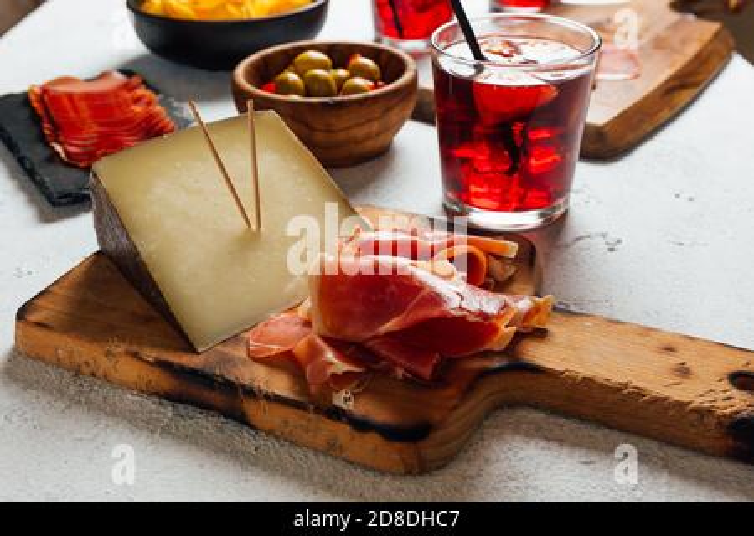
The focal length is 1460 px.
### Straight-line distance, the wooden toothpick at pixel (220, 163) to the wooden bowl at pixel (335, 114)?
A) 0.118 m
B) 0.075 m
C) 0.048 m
A) 0.118 m

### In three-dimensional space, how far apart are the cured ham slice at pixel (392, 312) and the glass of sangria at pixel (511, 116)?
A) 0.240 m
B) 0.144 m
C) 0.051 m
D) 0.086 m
B) 0.144 m

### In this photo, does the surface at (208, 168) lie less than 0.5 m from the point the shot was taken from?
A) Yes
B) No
B) No

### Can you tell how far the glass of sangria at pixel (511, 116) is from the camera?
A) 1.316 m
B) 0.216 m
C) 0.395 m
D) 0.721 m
D) 0.721 m

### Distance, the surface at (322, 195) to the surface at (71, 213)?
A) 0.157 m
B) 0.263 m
A) 0.157 m

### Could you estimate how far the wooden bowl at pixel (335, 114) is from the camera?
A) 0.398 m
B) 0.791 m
B) 0.791 m

